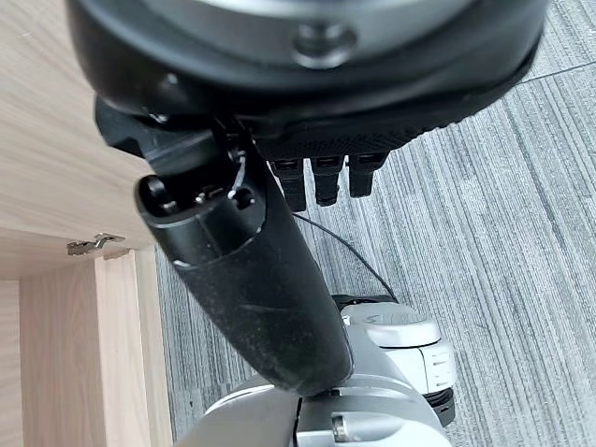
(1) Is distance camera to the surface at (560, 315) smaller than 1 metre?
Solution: yep
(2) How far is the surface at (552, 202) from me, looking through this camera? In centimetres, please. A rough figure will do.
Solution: The surface at (552, 202) is at a depth of 56 centimetres.
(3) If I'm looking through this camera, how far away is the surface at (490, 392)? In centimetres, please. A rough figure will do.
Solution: Looking through the camera, the surface at (490, 392) is about 52 centimetres away.
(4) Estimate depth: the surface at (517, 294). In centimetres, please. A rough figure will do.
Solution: From the lens, the surface at (517, 294) is about 54 centimetres away.
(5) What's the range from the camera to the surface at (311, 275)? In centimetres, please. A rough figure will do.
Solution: The surface at (311, 275) is at a depth of 8 centimetres.
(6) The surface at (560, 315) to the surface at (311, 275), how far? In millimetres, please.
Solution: As the crow flies, the surface at (560, 315) to the surface at (311, 275) is 674 millimetres.
